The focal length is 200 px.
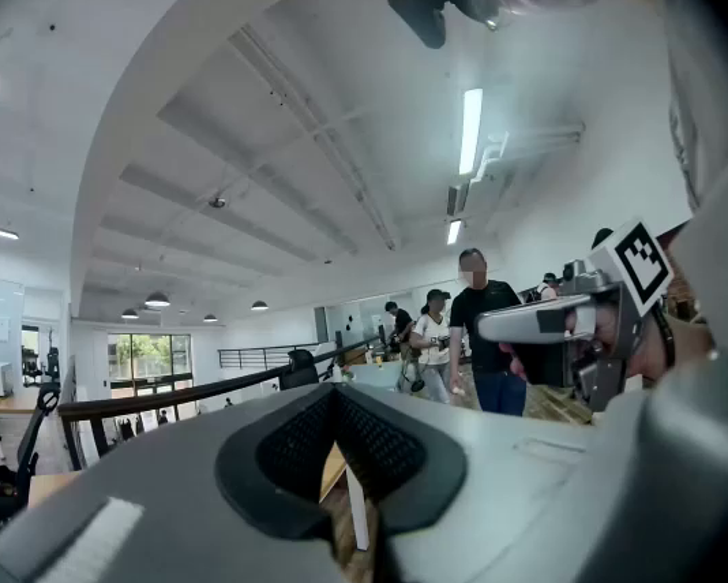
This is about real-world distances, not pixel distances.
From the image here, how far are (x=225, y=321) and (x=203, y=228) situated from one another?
4.11 metres

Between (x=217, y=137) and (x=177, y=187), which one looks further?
(x=177, y=187)

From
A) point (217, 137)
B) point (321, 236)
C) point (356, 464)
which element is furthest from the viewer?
point (321, 236)

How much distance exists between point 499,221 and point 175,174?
6709 mm

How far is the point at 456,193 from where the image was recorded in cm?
266.3

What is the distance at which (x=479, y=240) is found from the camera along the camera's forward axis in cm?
551.4

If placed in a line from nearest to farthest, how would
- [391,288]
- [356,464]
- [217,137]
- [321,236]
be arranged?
[356,464]
[217,137]
[321,236]
[391,288]

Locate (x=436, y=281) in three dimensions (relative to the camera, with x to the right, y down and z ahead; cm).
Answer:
(210.6, -27.0, 583.9)

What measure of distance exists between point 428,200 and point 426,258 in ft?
7.15

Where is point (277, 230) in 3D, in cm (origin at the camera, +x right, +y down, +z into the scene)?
(-207.4, -149.8, 455.8)

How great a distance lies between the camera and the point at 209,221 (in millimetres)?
3371

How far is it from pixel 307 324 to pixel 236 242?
330.0 cm

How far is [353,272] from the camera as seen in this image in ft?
21.16

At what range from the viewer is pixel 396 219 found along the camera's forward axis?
4732 mm

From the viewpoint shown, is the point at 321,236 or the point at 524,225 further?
the point at 321,236

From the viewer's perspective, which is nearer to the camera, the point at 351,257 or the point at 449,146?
the point at 449,146

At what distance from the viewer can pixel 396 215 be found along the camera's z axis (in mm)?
4516

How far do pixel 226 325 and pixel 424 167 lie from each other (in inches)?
297.36

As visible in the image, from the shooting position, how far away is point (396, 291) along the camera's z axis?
20.078ft

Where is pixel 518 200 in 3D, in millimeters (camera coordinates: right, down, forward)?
(3208, -1824, 3553)

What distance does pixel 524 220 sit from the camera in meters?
3.81

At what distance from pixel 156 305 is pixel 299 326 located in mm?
4098

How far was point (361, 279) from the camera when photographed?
20.941 ft
